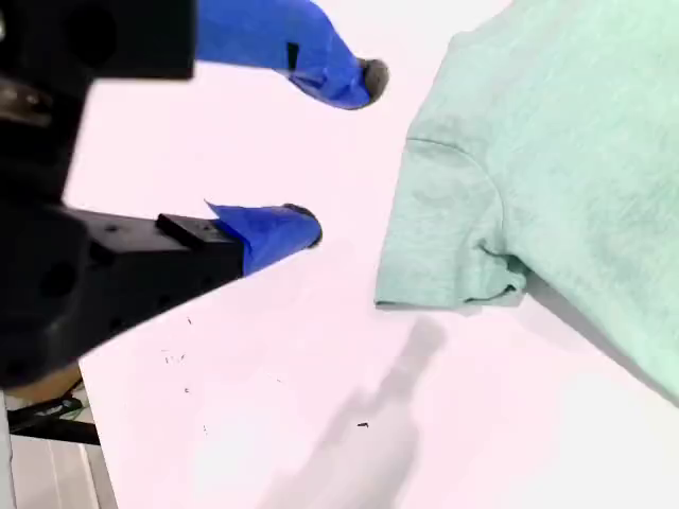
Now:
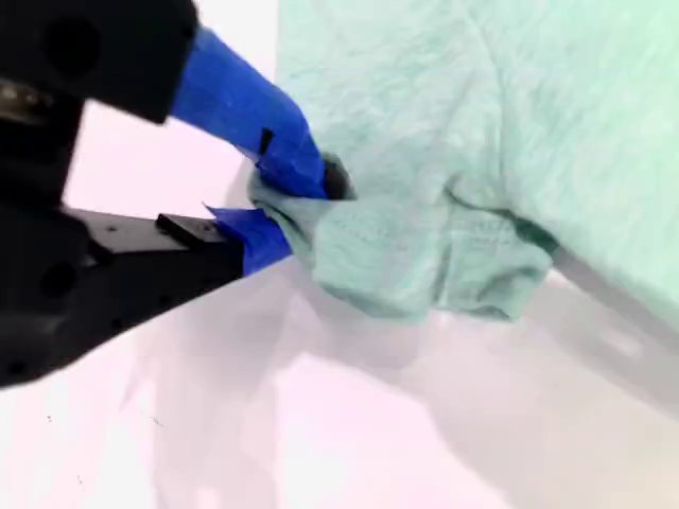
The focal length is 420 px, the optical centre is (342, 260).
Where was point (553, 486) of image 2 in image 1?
[483, 377]
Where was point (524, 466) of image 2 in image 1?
[472, 371]
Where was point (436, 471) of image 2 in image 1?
[435, 381]
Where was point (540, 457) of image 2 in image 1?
[479, 366]
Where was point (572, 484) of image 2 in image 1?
[491, 374]
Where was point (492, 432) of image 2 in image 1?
[460, 358]
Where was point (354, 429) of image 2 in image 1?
[395, 370]
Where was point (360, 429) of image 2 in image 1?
[398, 369]
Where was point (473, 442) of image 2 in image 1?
[452, 365]
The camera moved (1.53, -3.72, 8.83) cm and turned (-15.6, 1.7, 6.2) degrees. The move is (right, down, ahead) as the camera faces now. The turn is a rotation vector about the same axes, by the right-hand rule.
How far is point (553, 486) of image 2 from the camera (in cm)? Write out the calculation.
Same point in image 1: (483, 377)
Lens distortion: small
Without the rotation = (483, 377) rotated by (15.6, -1.7, -6.2) degrees = (470, 245)
Disparity in y = 245 - 486 = -241 px
Pixels from centre = 245 - 260 = -15 px
Depth = (focal length × move down - pixels from centre × move ahead) / disparity = (420 × (-3.72) - (-15) × 8.83) / (-241) = (-1562.4 - (-132.45)) / (-241) = -1429.95 / (-241) = 5.9 cm
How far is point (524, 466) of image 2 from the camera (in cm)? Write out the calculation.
Same point in image 1: (472, 371)
Lens distortion: small
Without the rotation = (472, 371) rotated by (15.6, -1.7, -6.2) degrees = (460, 241)
Disparity in y = 241 - 466 = -225 px
Pixels from centre = 241 - 260 = -19 px
Depth = (focal length × move down - pixels from centre × move ahead) / disparity = (420 × (-3.72) - (-19) × 8.83) / (-225) = (-1562.4 - (-167.77)) / (-225) = -1394.63 / (-225) = 6.2 cm
